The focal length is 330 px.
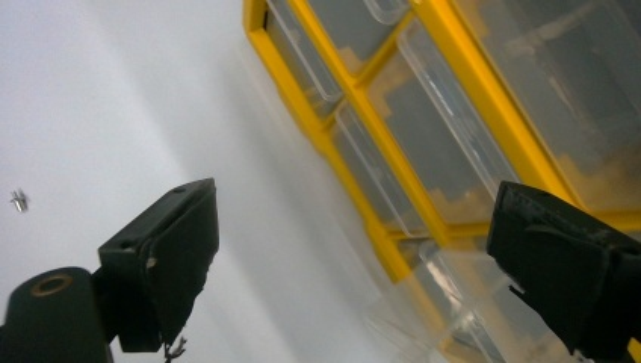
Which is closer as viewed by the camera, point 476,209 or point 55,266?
point 476,209

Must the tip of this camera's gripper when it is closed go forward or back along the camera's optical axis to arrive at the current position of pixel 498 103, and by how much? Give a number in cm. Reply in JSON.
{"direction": "forward", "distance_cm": 2.8}

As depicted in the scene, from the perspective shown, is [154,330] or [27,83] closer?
[154,330]

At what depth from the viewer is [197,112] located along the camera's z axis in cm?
32.3

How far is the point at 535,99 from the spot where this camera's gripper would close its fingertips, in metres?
0.094

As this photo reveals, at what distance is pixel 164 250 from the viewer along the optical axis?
67 mm

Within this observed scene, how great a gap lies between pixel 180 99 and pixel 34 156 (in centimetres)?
13.2

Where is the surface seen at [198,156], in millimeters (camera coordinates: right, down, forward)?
(-117, -24, 316)

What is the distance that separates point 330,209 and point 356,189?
3.6 cm

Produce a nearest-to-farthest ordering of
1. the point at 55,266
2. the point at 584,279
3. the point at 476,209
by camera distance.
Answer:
the point at 584,279
the point at 476,209
the point at 55,266

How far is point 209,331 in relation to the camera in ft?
0.958

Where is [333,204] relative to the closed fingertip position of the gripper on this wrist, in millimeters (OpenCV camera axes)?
(5, 18, 227)

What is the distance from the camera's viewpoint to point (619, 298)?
0.200 ft

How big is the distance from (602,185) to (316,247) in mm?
239

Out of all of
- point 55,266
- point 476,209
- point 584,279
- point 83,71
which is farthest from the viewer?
point 83,71

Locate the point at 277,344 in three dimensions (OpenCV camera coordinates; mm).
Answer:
(-39, 151, 303)

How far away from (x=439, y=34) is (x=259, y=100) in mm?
227

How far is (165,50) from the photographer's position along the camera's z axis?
1.068 ft

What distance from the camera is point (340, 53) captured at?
22.9cm

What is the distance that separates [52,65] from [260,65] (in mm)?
190

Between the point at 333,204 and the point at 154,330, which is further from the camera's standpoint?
the point at 333,204

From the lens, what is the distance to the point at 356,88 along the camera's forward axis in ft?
0.759

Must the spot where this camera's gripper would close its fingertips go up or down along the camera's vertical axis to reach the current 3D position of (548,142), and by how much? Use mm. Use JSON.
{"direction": "up", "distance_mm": 23}

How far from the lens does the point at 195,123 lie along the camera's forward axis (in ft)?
1.052

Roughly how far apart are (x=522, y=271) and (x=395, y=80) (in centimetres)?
14.1

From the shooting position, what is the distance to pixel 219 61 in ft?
1.106

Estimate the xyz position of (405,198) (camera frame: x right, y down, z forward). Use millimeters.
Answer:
(63, 13, 239)
